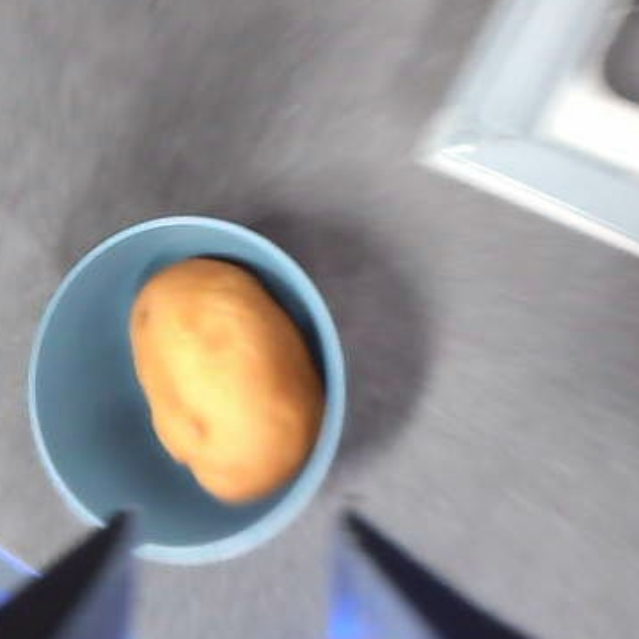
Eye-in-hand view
Q: The potato at pixel [224, 382]: nearer than 0.3 meters to the end effector's fingertips? (Y/N)
A: Y
